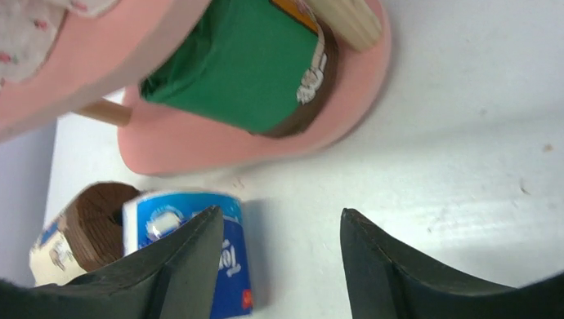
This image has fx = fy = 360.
Relative to the camera, is pixel (97, 73) farther off than pixel (248, 28)? no
How far away from the viewer does pixel (500, 1) sit? Report lengths in inches. 10.1
Pixel (180, 84) or pixel (345, 113), which one's closer? pixel (180, 84)
How far away from the viewer does pixel (334, 95) sit? Report lengths in inches. 11.5
Compute the norm of the vector from pixel (345, 113) to pixel (500, 1). Report lengths in inches. 5.4
Depth reading at pixel (552, 175)? Report lengths in inches. 8.5
Using depth, how far is pixel (334, 95) from pixel (97, 73)? Report lengths in inches. 6.9
